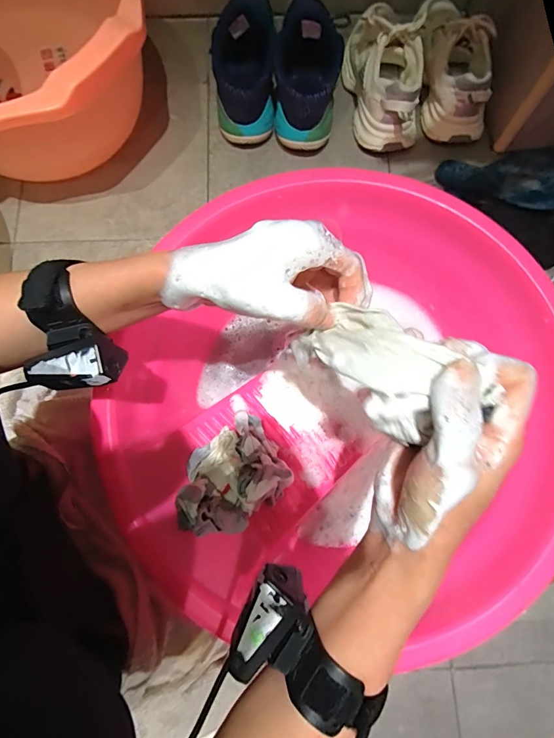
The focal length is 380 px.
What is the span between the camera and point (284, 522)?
0.396 metres

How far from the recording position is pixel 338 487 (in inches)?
19.50

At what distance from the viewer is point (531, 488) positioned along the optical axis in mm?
379

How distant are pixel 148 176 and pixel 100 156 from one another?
0.074m

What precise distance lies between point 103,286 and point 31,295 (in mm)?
47

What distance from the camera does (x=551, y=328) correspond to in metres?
0.402

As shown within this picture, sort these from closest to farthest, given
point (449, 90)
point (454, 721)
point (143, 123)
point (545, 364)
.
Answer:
point (545, 364) → point (454, 721) → point (449, 90) → point (143, 123)

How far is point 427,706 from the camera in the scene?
1.517 ft

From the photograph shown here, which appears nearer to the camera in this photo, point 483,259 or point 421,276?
point 483,259

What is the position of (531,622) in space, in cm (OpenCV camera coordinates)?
(32.0, 31.7, 48.2)

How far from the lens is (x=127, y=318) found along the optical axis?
29.6 centimetres

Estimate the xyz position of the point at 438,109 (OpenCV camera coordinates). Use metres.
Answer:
(0.265, -0.427, 0.611)

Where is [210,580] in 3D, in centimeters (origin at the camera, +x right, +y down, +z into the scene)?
(-6.1, 19.3, 35.6)

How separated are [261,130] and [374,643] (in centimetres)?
67.3

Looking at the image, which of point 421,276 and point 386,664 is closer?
point 386,664

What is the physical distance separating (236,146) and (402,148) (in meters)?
0.276

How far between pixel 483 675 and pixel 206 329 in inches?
21.85

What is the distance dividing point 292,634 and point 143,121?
0.746 metres

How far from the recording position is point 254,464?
1.226ft

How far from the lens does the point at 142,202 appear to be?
2.041 feet

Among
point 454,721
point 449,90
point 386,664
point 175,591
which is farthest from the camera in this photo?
point 449,90

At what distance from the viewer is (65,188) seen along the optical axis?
2.007ft
